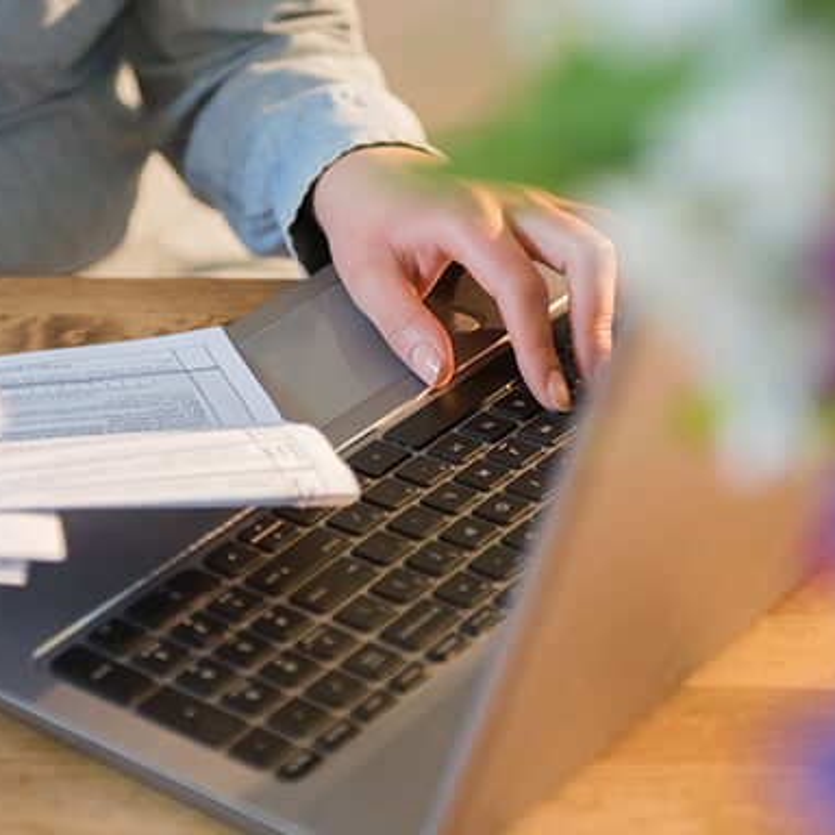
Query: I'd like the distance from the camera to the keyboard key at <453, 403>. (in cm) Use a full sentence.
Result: The keyboard key at <453, 403> appears at a camera distance of 94.8cm.
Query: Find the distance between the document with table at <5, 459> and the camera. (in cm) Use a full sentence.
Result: The document with table at <5, 459> lies at roughly 84.6cm from the camera.
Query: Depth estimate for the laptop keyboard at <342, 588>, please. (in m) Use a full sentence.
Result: In camera coordinates, the laptop keyboard at <342, 588> has a depth of 0.825m.
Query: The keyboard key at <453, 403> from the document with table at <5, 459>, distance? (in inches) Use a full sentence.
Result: Taking depth into account, the keyboard key at <453, 403> and the document with table at <5, 459> are 7.3in apart.
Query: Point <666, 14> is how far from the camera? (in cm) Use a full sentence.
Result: Along the camera's viewing axis, point <666, 14> is 49.1cm out.
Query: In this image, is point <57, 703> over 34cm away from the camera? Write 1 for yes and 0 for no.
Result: 1
